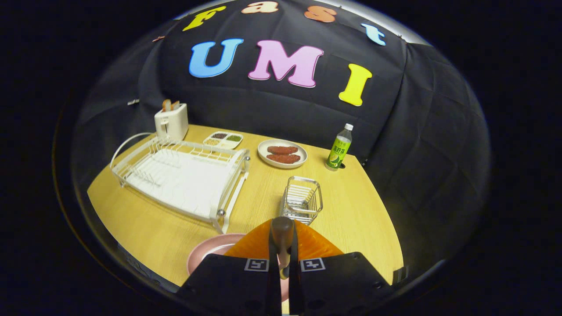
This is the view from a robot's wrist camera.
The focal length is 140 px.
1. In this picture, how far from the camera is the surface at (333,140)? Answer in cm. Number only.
83.7
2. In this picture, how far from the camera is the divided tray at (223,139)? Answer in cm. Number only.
57.6
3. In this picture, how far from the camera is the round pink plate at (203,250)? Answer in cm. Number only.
18.1
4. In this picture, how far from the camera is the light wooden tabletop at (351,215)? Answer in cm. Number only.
36.1
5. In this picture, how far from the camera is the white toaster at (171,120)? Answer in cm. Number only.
41.6
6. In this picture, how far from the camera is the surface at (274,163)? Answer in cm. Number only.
49.6
